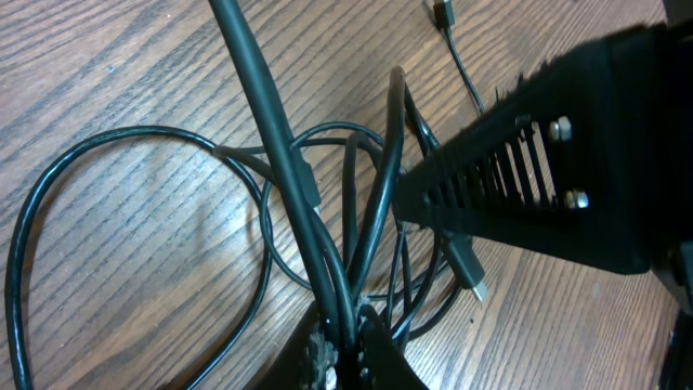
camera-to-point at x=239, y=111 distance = 21 cm.
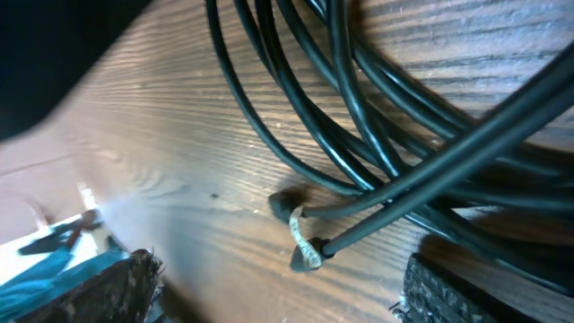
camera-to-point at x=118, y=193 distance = 44 cm.
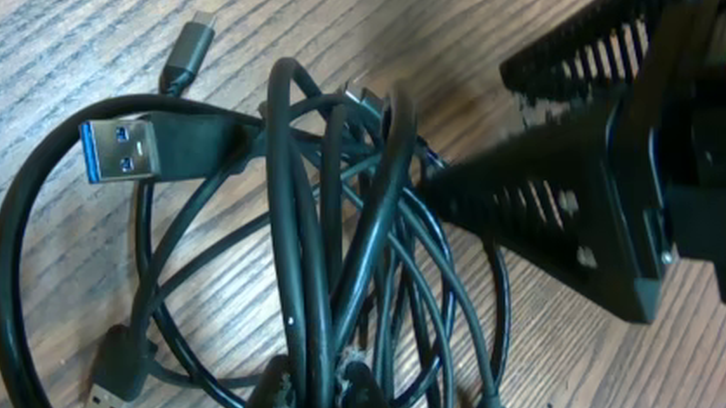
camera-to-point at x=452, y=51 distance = 25 cm.
